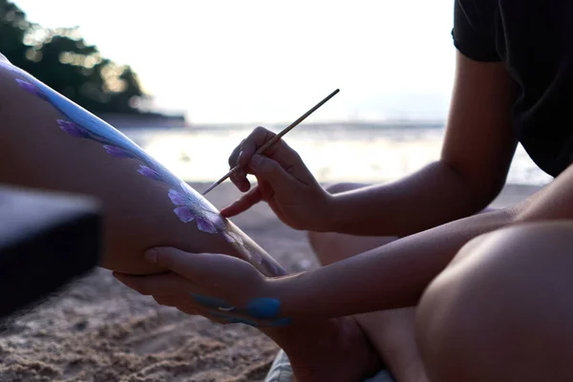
(1) Estimate how far from the lens the paintbrush is.
(a) 0.43 meters (b) 0.22 meters (c) 0.84 meters (d) 1.62 meters
Solution: (c)
(2) what length is the paintbrush
(a) 0.08 meters (b) 0.04 meters (c) 0.02 meters (d) 0.17 meters
Solution: (d)
